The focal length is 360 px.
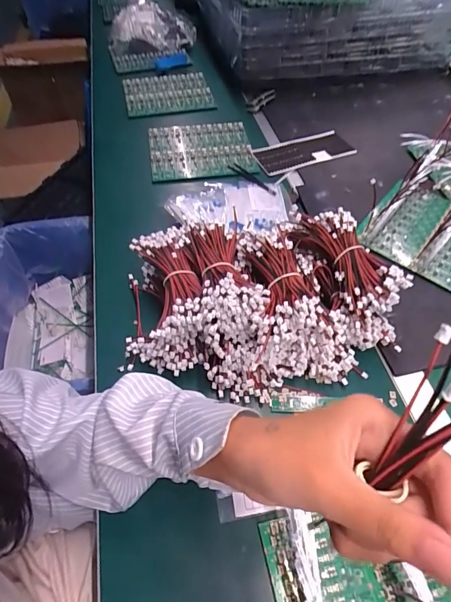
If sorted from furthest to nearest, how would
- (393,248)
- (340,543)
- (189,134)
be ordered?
(189,134) > (393,248) > (340,543)

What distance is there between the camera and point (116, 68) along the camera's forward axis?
3.050 feet

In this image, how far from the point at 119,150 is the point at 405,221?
55.8cm

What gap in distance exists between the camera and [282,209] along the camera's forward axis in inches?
23.62

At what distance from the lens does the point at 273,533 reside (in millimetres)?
343

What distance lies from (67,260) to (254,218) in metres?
0.51

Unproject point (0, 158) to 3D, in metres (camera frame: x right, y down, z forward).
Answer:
(-0.916, -0.581, 1.480)

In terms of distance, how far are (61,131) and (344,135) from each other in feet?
3.95

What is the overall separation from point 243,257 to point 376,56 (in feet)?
2.40

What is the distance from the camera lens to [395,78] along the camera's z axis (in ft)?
2.86

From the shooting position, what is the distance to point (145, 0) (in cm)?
96.2

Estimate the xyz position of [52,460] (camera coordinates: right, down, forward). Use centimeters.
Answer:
(-15.3, 14.1, 32.3)

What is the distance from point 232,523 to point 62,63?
187.7cm

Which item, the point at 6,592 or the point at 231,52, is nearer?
the point at 6,592

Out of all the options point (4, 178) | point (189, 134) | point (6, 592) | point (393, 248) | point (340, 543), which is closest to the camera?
point (340, 543)

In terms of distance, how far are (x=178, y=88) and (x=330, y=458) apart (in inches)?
35.61

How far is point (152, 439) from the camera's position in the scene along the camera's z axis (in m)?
0.26

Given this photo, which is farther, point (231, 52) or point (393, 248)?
point (231, 52)

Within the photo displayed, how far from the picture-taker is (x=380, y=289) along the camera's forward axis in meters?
0.41

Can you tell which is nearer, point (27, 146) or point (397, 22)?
point (397, 22)

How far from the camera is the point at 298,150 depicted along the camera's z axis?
71.9cm

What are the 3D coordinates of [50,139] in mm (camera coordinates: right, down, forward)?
(-708, -651, 1471)

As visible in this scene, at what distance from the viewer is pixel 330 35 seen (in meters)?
0.79
